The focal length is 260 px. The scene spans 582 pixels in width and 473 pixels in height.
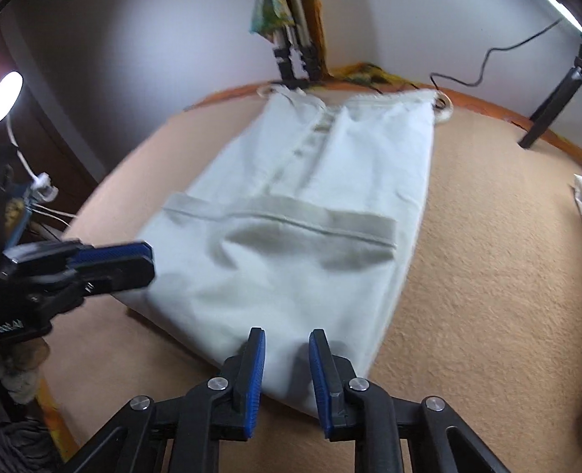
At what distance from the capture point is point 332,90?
1.117 feet

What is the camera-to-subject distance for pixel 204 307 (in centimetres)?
13.2

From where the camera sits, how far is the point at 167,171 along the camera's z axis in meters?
0.293

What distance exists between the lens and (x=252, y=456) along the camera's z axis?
3.54 inches

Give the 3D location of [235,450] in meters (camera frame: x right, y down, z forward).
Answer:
(-0.028, 0.106, 0.093)

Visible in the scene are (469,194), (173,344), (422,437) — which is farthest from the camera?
(469,194)

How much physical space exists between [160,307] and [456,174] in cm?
24.3

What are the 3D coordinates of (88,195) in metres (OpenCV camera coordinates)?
(-1.164, -0.280, 1.135)

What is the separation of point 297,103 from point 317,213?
196 mm

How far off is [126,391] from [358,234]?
0.181 m

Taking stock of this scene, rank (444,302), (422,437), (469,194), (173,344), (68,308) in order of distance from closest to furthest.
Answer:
(422,437) < (68,308) < (444,302) < (173,344) < (469,194)

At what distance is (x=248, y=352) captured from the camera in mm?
91

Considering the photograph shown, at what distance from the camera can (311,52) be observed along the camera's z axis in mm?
330

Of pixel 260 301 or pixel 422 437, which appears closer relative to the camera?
pixel 422 437

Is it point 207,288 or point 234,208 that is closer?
point 207,288

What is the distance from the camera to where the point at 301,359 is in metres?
0.111

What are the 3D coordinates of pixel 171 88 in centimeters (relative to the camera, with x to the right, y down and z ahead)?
(-33.1, -43.6, 58.6)

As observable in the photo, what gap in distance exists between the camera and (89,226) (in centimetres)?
28.2

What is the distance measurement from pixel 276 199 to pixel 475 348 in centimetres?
15.0

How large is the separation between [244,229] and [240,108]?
30.3cm

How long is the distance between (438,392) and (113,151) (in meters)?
1.477

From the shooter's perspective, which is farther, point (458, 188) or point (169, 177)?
point (169, 177)

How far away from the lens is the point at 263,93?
38.8cm
